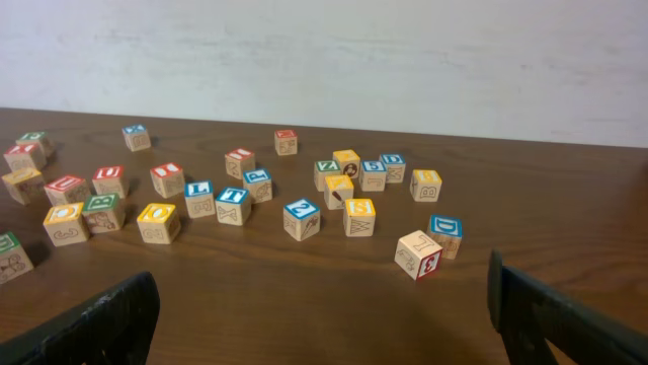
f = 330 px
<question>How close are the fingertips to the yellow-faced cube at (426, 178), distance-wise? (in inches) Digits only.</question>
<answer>13.4</answer>
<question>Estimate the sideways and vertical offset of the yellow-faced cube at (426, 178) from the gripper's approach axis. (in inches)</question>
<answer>5.1 right / 3.8 down</answer>
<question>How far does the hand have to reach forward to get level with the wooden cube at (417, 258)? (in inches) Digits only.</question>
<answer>6.8</answer>
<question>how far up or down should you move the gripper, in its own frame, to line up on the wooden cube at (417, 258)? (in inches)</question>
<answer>4.6 down</answer>
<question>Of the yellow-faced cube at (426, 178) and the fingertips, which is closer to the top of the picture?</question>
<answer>the yellow-faced cube at (426, 178)</answer>
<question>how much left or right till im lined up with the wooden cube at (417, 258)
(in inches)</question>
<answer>3.4 right</answer>
